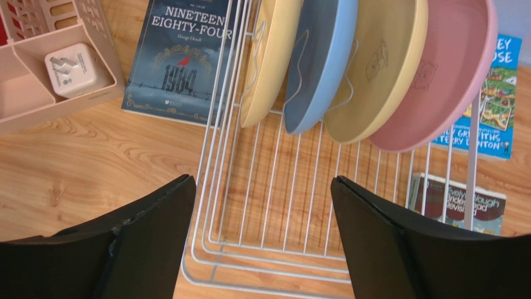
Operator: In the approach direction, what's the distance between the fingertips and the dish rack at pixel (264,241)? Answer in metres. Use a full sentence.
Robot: The forward distance from the fingertips along the gripper's pointing direction to the dish rack at pixel (264,241) is 0.062m.
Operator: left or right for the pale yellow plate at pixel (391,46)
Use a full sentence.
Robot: The side of the gripper that the pale yellow plate at pixel (391,46) is on is the right.
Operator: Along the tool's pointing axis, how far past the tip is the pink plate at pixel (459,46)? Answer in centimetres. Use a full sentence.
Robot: Along where the gripper points, the separation between its tips and the pink plate at pixel (459,46) is 15.8cm.
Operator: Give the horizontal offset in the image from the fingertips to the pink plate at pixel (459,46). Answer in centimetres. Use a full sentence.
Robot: Seen from the wrist camera, the pink plate at pixel (459,46) is offset from the fingertips by 19.2cm to the right.
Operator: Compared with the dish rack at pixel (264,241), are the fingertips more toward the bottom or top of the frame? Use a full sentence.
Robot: The fingertips are closer to the top edge than the dish rack at pixel (264,241).
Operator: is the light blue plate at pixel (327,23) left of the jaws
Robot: no
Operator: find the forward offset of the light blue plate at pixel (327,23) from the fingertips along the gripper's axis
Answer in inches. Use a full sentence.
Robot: Along where the gripper points, the separation between its tips and the light blue plate at pixel (327,23) is 5.4in.
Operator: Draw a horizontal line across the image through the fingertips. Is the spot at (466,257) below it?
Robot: Yes.
